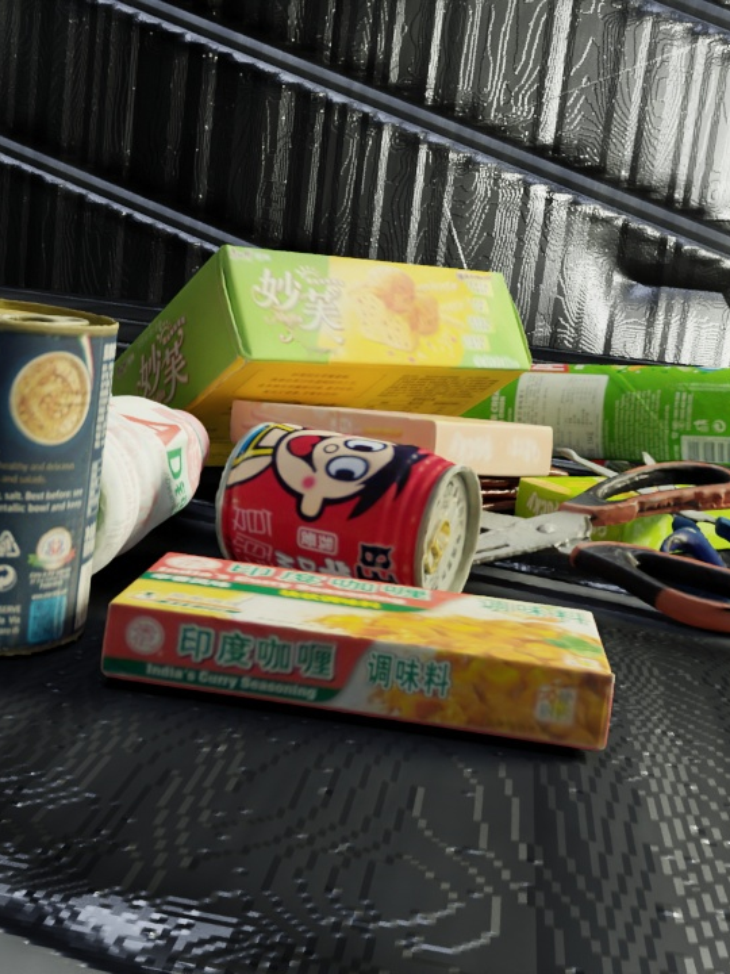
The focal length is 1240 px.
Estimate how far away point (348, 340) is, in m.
0.719
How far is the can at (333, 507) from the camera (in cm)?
51.2
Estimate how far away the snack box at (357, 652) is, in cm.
41.0
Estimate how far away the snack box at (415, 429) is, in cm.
64.0
